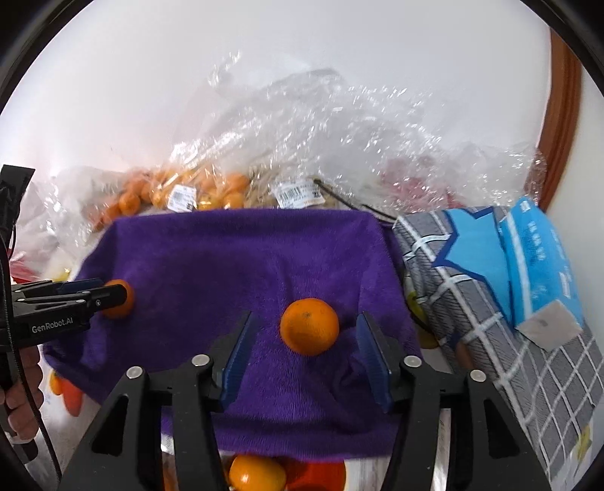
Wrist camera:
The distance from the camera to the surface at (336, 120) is 271 millimetres.
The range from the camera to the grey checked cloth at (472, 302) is 139 millimetres.
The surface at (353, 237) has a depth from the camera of 222 millimetres.
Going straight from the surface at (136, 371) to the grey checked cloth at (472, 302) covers 201 millimetres.
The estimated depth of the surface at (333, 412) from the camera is 128 millimetres.
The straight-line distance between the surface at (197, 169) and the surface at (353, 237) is 241 millimetres.
